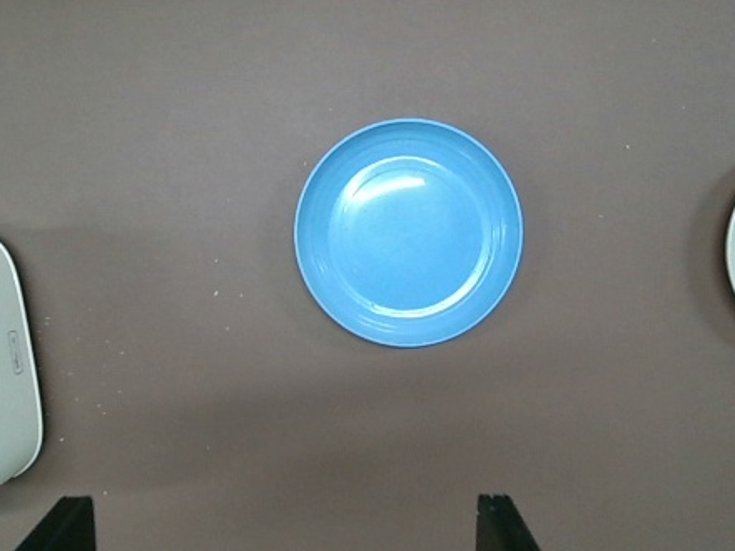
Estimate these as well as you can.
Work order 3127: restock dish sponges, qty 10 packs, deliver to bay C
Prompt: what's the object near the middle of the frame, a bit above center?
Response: a round blue plate

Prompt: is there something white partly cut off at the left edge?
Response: yes, a white rounded object

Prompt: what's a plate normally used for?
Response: It's used for holding and serving food.

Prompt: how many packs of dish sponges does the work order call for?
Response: 10 packs

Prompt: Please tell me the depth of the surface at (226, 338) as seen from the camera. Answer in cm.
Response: 58.8 cm

